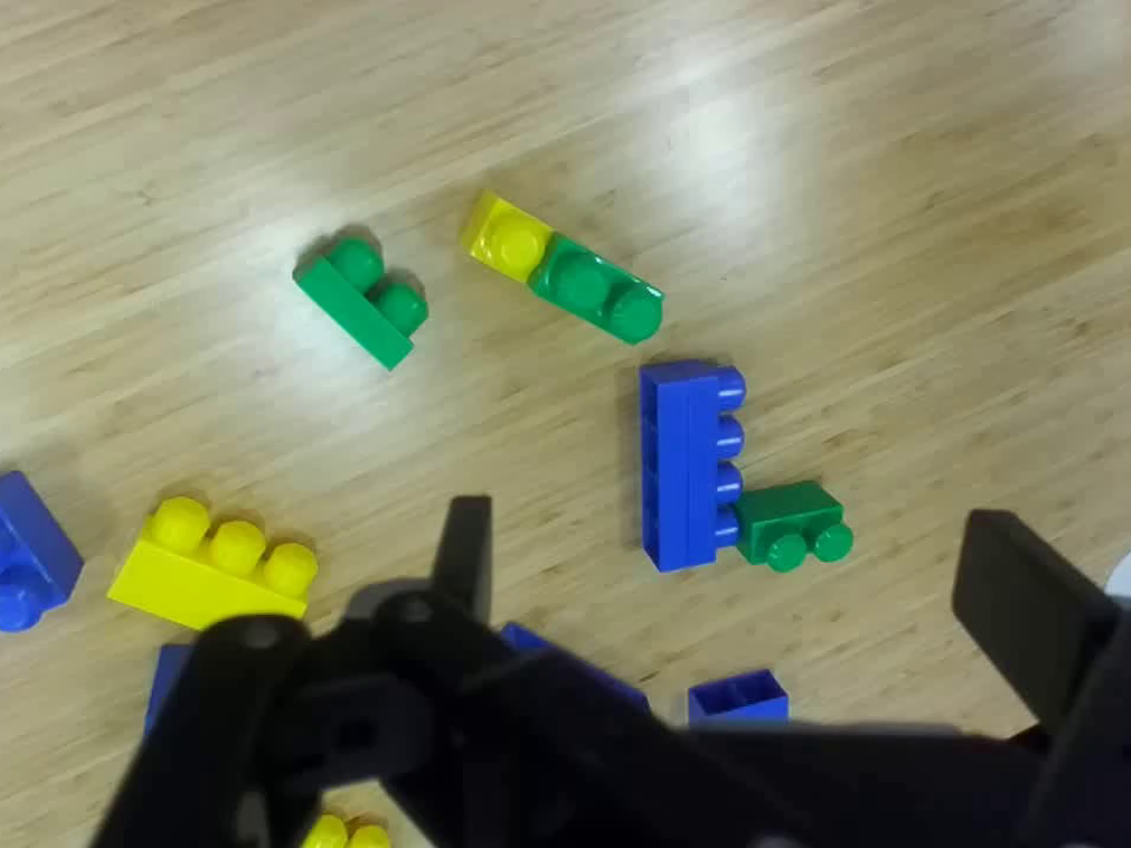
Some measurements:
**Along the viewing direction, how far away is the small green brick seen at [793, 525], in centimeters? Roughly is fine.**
~54cm

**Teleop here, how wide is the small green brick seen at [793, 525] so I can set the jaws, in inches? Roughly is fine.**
~3in

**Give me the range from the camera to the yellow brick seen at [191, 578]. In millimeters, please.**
~461mm

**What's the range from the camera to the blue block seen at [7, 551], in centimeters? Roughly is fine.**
~40cm

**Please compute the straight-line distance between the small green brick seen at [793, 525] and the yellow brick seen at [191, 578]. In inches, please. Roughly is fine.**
~14in

